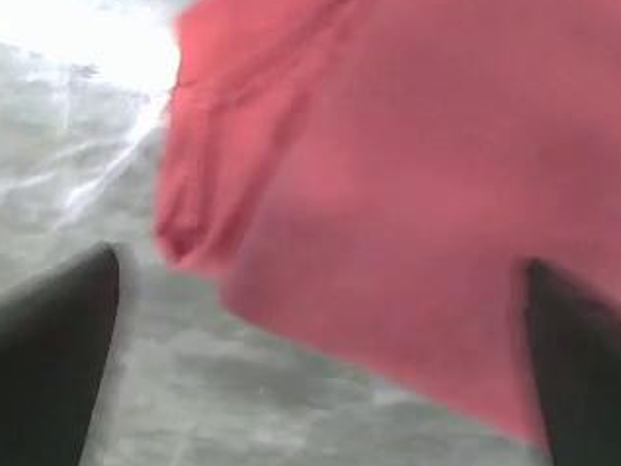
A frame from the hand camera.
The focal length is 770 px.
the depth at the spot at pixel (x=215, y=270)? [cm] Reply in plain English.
Somewhere near 22.0 centimetres.
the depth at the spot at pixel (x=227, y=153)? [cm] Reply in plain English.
Somewhere near 22.0 centimetres.
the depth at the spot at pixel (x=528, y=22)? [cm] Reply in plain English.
Somewhere near 17.9 centimetres.
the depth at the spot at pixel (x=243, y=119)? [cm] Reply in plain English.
Somewhere near 21.6 centimetres.
